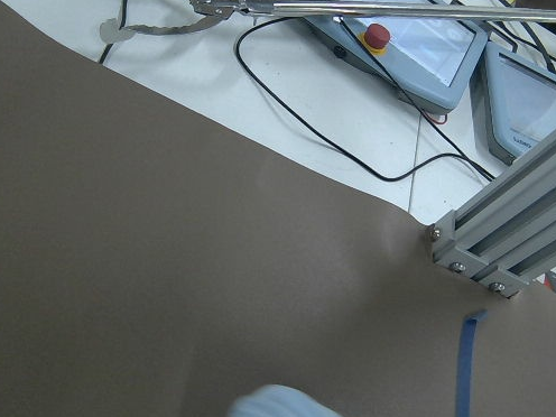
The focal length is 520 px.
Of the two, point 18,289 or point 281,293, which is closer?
point 18,289

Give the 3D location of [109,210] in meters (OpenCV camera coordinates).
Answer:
(-0.088, 0.001, 0.280)

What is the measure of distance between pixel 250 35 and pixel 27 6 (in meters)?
0.217

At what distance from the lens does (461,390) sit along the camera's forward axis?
0.984 ft

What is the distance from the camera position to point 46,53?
1.044ft

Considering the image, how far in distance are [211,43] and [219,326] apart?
360 mm

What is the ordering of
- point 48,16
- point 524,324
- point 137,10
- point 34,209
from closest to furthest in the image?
point 34,209, point 524,324, point 48,16, point 137,10

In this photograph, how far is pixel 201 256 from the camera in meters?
0.285

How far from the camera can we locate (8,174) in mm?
269

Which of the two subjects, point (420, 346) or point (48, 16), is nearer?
point (420, 346)

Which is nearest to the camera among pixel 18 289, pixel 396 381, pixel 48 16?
pixel 18 289

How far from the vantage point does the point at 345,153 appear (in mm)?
530

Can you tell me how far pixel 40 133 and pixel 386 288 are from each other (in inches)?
8.51

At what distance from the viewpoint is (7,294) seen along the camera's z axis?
0.784 ft

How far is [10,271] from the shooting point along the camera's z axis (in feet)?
0.803

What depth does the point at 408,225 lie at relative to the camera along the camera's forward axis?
1.157 ft

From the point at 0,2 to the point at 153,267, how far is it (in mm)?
194

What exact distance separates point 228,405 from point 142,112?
0.179 m

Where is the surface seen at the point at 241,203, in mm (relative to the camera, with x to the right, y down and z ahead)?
(-22, -3, 314)

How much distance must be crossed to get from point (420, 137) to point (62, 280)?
0.450 meters

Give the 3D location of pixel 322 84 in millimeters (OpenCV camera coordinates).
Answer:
(49, -138, 576)

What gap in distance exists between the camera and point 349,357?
283 millimetres

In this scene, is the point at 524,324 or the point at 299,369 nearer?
the point at 299,369
